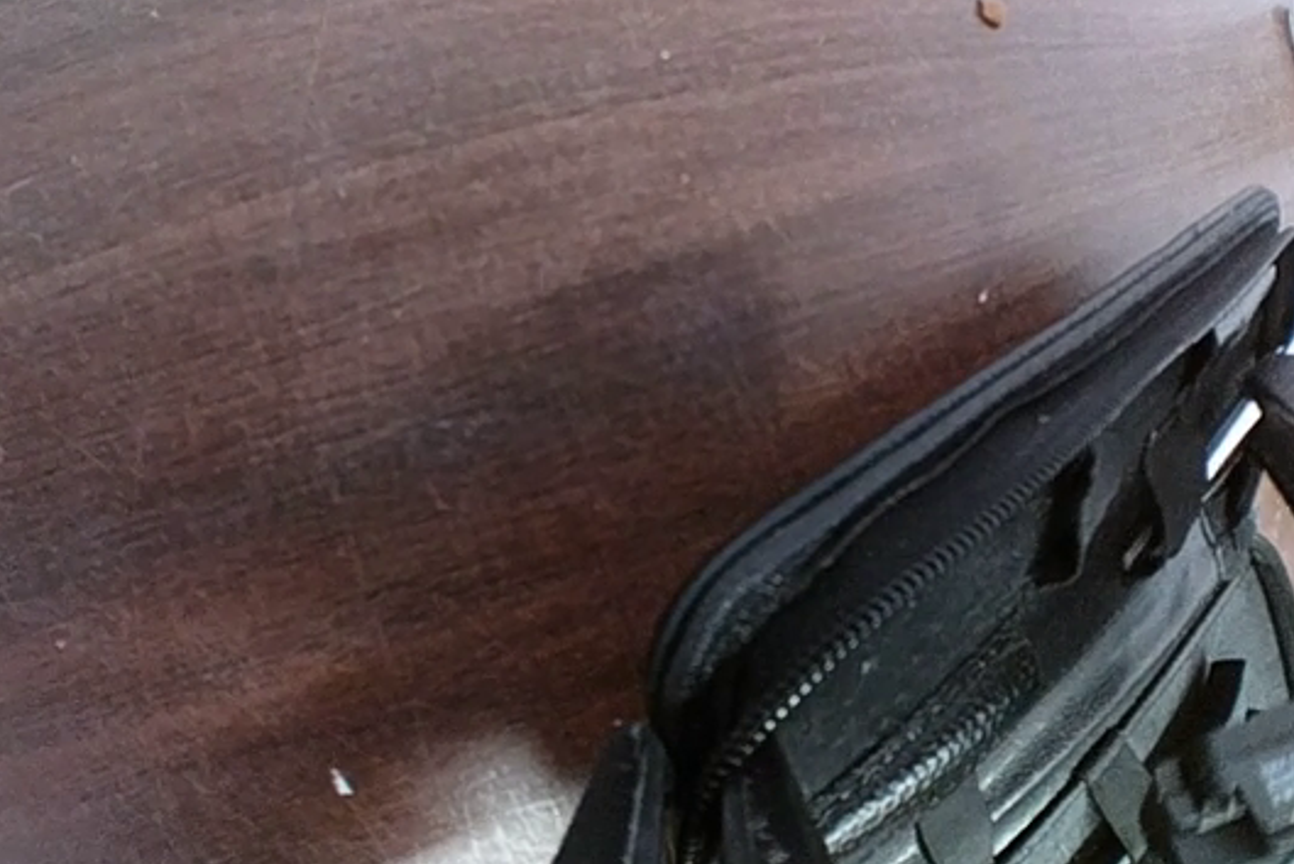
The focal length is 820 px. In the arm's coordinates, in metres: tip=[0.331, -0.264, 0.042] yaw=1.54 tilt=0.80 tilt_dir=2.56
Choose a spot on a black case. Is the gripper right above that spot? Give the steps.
Black case: pixel (920, 684)
Where the gripper would land: (592, 708)
Error right in the picture ≈ 0.055 m
Error up in the picture ≈ 0.000 m
Picture right, in the arm's axes = (cos(yaw), sin(yaw)) = (cos(1.54), sin(1.54)) = (0.031, 1.000)
Picture up, in the arm's axes = (-sin(yaw), cos(yaw)) = (-1.000, 0.031)
Move = error right × picture right + error up × picture up = 0.055 × (0.031, 1.000) + 0.000 × (-1.000, 0.031) = (0.002, 0.055) m
Goal = tip + move = (0.331, -0.264) + (0.002, 0.055) = (0.333, -0.209) m
Length of the move = √(0.002² + 0.055²) = 0.055 m
Lined up (within 0.02 m)? 0.055 ≥ 0.02, so no
